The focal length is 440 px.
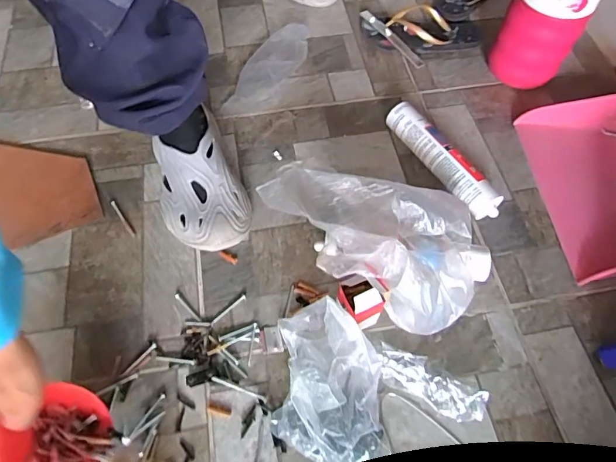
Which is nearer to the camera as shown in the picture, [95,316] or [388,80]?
[95,316]

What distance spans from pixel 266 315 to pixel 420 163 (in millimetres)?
340

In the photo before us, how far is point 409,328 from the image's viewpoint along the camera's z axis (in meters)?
0.549

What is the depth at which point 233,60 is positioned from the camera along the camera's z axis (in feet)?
2.701

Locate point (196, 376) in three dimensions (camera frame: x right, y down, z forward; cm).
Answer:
(-13.4, 17.5, 52.7)

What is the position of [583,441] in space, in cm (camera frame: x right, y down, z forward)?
(31.9, 24.3, 50.7)

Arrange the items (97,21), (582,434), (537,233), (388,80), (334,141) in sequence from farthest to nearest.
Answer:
(388,80)
(334,141)
(537,233)
(582,434)
(97,21)

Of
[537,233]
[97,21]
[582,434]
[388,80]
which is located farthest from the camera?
[388,80]

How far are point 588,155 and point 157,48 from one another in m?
0.686

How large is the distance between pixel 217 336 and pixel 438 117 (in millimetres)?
515

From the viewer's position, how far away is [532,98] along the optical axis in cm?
77.7

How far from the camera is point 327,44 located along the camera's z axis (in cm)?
83.8

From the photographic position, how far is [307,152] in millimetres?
710

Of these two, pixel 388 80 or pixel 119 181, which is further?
pixel 388 80

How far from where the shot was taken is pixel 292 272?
0.609 metres

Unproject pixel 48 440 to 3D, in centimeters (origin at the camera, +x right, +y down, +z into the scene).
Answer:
(-26.7, 21.5, 45.0)

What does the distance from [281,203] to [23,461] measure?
377 millimetres

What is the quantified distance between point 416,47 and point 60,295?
72.8cm

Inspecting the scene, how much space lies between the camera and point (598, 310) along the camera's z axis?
59.4 cm

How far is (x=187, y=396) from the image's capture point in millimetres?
527

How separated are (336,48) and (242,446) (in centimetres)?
70.9

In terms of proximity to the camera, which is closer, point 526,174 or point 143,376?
point 143,376

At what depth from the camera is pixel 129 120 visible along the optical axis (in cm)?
54.1
